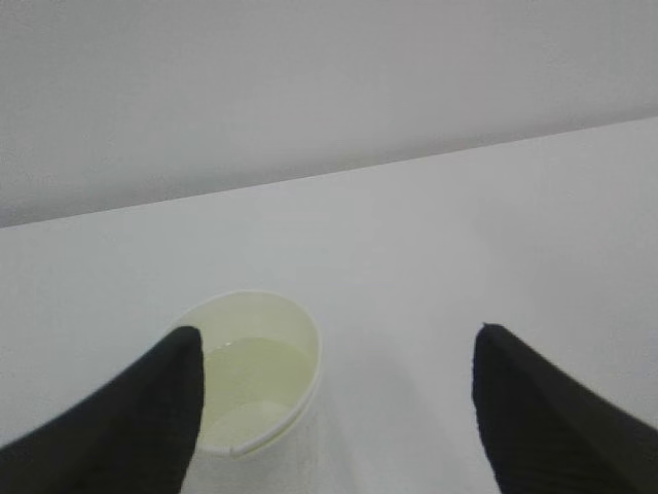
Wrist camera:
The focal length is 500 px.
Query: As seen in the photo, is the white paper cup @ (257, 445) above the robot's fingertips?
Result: no
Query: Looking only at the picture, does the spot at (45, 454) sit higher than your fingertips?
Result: no
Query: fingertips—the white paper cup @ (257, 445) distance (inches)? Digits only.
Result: 2.0
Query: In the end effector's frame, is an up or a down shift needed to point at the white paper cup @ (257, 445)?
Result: down
